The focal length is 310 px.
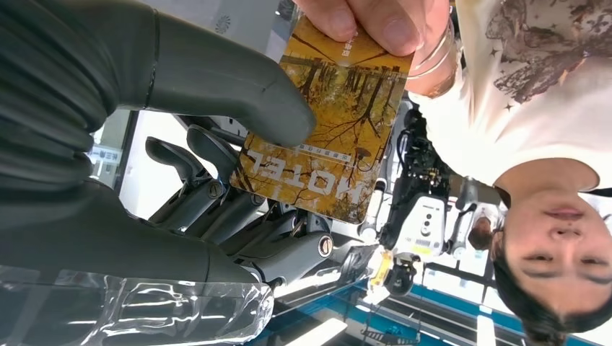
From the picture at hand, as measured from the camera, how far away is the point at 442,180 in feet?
5.95

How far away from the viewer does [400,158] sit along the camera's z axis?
191.1 cm

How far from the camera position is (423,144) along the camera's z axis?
1.84m

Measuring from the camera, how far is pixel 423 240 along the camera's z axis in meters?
1.72

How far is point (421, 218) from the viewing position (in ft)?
5.64

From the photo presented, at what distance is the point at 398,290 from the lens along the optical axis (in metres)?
1.87

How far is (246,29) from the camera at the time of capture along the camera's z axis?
4.493 feet

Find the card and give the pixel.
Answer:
(328, 137)
